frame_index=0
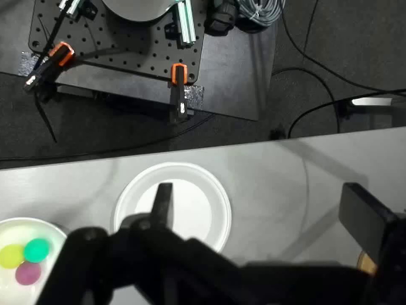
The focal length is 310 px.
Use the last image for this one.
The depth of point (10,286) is 51.6 cm.
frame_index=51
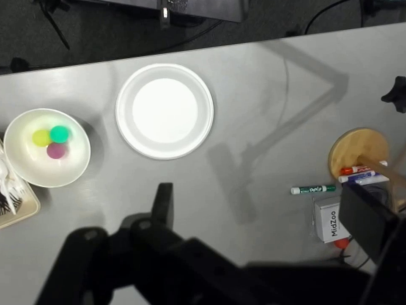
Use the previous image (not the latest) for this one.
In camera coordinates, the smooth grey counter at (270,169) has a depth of 66.2 cm.
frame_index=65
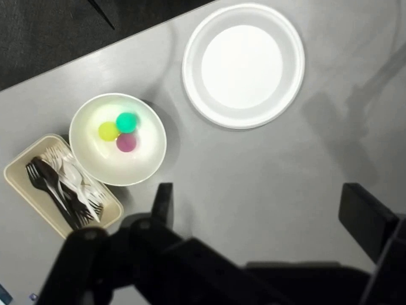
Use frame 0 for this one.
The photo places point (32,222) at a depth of 49.7 cm.
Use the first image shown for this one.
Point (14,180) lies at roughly 54.2 cm from the camera.
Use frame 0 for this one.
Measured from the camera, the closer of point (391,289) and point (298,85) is point (391,289).
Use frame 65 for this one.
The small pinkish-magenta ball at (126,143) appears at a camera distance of 59.0 cm.
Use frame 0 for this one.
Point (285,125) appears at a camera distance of 153.0 cm.
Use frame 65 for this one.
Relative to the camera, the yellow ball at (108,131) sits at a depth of 59.1 cm.
